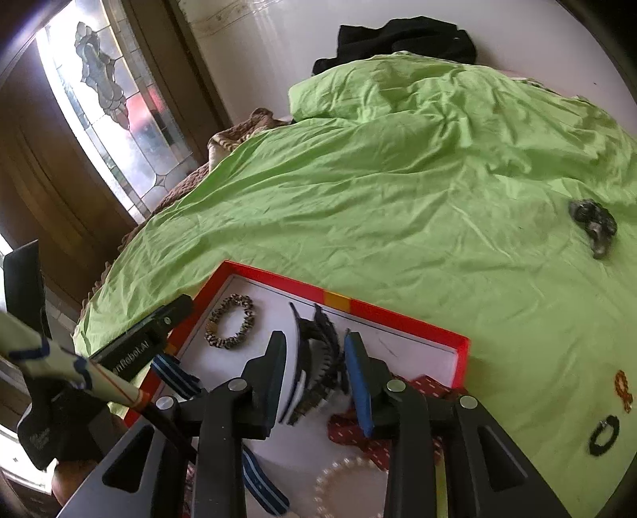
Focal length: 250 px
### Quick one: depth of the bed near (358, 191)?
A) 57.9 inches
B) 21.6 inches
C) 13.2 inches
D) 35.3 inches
C) 13.2 inches

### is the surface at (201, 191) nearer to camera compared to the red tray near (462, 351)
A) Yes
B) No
B) No

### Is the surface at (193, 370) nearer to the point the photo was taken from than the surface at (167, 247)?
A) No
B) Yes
B) Yes

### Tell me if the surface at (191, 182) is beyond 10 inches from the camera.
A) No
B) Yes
B) Yes

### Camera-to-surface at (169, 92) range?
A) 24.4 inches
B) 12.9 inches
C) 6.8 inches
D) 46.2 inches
A) 24.4 inches

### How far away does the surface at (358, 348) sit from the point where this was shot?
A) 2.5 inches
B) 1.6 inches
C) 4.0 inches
C) 4.0 inches

